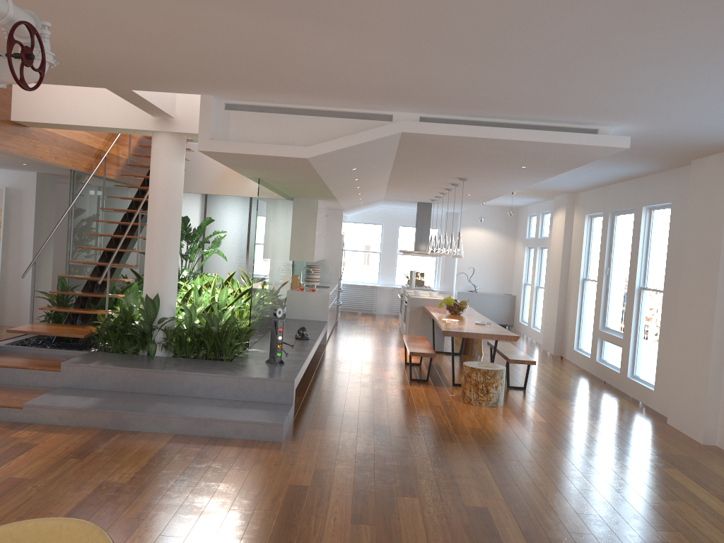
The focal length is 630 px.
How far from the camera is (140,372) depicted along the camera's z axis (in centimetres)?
558

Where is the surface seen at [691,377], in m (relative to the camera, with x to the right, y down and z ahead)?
(3.19, 1.02, 6.06)

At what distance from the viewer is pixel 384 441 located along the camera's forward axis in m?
5.20

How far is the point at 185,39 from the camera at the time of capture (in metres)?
3.57

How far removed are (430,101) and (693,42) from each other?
195 cm

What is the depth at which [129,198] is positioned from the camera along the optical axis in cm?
827

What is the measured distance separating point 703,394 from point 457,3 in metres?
4.72

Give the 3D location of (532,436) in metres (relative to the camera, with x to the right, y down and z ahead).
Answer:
(1.54, 1.49, 5.65)

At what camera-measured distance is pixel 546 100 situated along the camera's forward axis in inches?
172

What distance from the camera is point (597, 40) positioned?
10.2ft

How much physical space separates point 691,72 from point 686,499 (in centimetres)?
288

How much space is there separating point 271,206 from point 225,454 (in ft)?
12.8

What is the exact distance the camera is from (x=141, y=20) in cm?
330

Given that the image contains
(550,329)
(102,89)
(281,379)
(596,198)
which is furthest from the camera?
(550,329)

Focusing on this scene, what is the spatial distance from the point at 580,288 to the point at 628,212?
6.17 ft

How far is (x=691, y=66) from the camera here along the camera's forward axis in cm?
340

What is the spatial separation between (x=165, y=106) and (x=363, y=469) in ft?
12.2

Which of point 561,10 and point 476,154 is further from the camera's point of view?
point 476,154

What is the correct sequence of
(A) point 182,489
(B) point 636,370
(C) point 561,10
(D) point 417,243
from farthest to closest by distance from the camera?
(D) point 417,243
(B) point 636,370
(A) point 182,489
(C) point 561,10

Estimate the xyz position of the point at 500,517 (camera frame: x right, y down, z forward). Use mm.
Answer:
(856, 1514, 3864)

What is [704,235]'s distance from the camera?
6019 millimetres

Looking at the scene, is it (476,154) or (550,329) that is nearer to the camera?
(476,154)

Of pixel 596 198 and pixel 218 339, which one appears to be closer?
pixel 218 339
